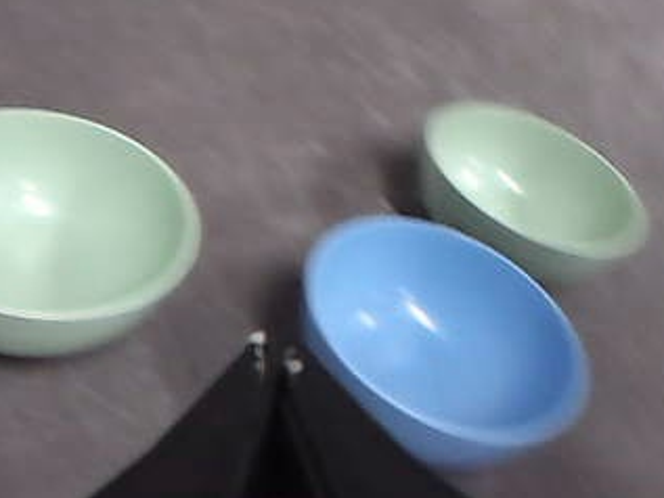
please estimate depth for pixel (396, 323)
(in cm) Roughly is fine. Answer in a sentence.
In this image, the depth of pixel (396, 323) is roughly 50 cm.

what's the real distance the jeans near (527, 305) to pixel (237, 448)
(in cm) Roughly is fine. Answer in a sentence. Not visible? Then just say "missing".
missing

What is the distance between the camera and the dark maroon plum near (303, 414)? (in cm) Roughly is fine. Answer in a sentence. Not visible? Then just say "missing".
missing

Find a blue bowl and give the pixel. Not visible? Then just say "missing".
(443, 337)

